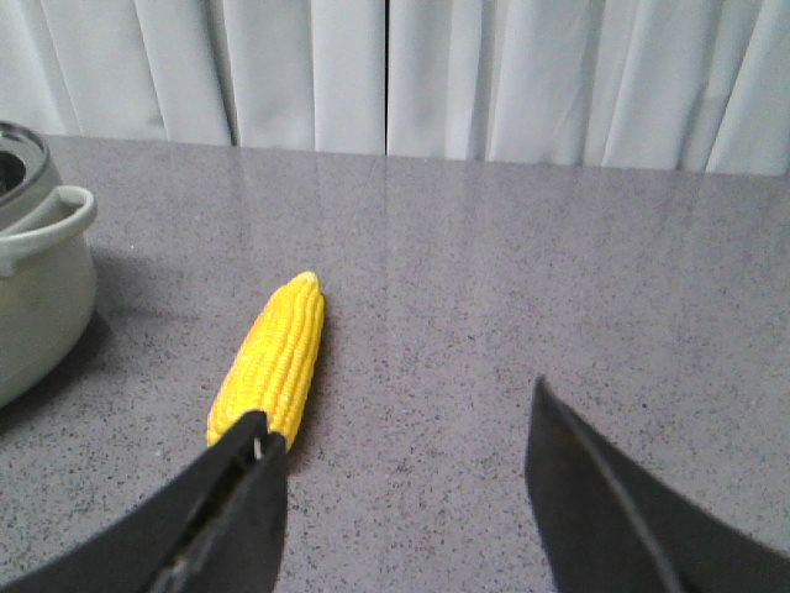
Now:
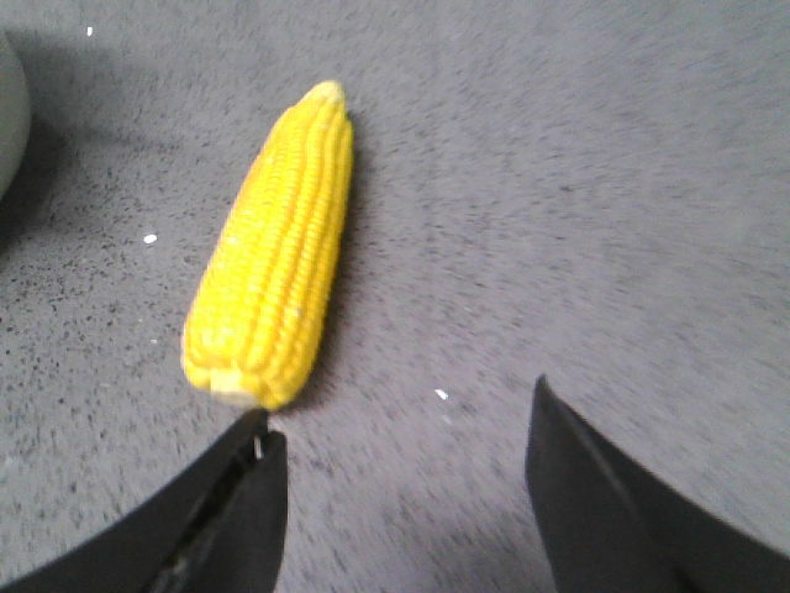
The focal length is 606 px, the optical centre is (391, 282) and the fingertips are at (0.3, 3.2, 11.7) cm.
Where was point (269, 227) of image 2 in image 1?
[269, 350]
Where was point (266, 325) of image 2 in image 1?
[267, 403]
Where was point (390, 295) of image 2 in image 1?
[349, 404]
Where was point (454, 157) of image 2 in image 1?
[394, 320]
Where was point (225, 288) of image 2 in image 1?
[240, 384]
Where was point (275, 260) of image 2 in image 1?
[274, 367]
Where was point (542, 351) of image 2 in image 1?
[455, 434]
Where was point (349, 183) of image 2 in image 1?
[322, 333]
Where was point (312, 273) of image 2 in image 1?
[297, 378]
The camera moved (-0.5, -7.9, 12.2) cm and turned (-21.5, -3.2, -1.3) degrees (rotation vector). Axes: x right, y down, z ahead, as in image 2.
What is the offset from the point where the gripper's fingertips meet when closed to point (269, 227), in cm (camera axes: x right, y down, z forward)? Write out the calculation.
In image 1: (269, 350)
Lens distortion: small
Corrected for the turn = (269, 350) rotated by (21.5, 3.2, 1.3) degrees = (302, 116)
Disparity in y = 116 − 227 = -111 px
Pixels from centre = 116 − 282 = -166 px
Depth = (focal length × move down − pixels from centre × move ahead) / disparity = (606 × (-7.9) − (-166) × 12.2) / (-111) = (-4787.4 − (-2025.2)) / (-111) = -2762.2 / (-111) = 24.9 cm
Right of the camera = (x − centre x) × depth / focal length = (269 − 391) × 24.9 / 606 = -5.0 cm
Down from the camera = (y − centre y) × depth / focal length = (227 − 282) × 24.9 / 606 = -2.3 cm
Offset = (right, down, depth) − fingertips = (-5.0, -2.3, 24.9) − (0.3, 3.2, 11.7) = (-5.3, -5.5, 13.2) cm
Between the fingers? no
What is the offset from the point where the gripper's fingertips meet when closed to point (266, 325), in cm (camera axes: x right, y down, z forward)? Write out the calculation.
In image 1: (267, 403)
Lens distortion: small
Corrected for the turn = (267, 403) rotated by (21.5, 3.2, 1.3) degrees = (302, 170)
Disparity in y = 170 − 325 = -155 px
Pixels from centre = 170 − 282 = -112 px
Depth = (focal length × move down − pixels from centre × move ahead) / disparity = (606 × (-7.9) − (-112) × 12.2) / (-155) = (-4787.4 − (-1366.4)) / (-155) = -3421 / (-155) = 22.1 cm
Right of the camera = (x − centre x) × depth / focal length = (266 − 391) × 22.1 / 606 = -4.6 cm
Down from the camera = (y − centre y) × depth / focal length = (325 − 282) × 22.1 / 606 = 1.6 cm
Offset = (right, down, depth) − fingertips = (-4.6, 1.6, 22.1) − (0.3, 3.2, 11.7) = (-4.9, -1.6, 10.4) cm
Between the fingers? no
